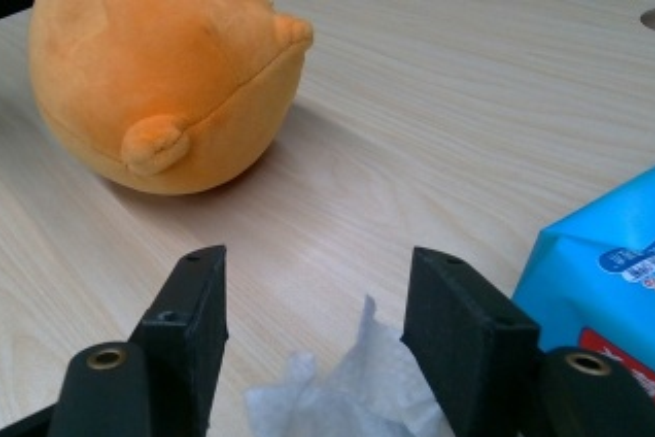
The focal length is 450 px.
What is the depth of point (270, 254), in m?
0.212
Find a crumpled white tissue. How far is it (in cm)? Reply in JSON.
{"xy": [353, 411], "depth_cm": 15.2}
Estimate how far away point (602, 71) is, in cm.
28.0
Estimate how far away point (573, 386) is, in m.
0.060
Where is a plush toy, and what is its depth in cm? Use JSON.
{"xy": [167, 93], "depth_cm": 18.5}
